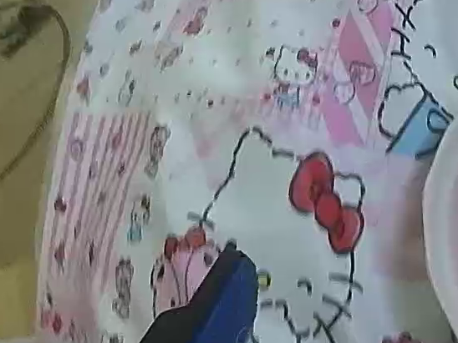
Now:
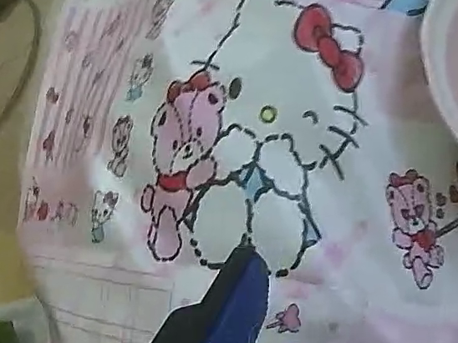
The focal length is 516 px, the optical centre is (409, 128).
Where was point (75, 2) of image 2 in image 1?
[78, 107]
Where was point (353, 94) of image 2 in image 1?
[350, 255]
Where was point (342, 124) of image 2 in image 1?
[336, 294]
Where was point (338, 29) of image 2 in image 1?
[338, 179]
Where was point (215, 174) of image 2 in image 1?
hidden
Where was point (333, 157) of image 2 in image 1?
[326, 327]
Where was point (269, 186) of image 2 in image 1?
out of view
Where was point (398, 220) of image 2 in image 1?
out of view
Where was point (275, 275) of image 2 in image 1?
out of view
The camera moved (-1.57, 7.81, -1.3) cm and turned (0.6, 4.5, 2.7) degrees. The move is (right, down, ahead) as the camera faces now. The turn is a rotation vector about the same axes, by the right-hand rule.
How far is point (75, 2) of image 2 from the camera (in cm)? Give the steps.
Match in image 1: (78, 107)
Lens distortion: too large to triangulate
Depth ~ 26.6 cm
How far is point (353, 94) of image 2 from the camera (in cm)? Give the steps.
Match in image 1: (350, 255)
Lens distortion: small
With the camera's turn undone = (350, 255) rotated by (-0.6, -4.5, -2.7) degrees = (315, 266)
Shift in y = 266 - 94 = 172 px
Pixels from centre = 266 - 128 = 138 px
Depth = (focal length * move down - pixels from centre * move ahead) / shift = (516 * 7.81 - 138 * (-1.3)) / 172 = (4029.96 - (-179.4)) / 172 = 4209.36 / 172 = 24.5 cm
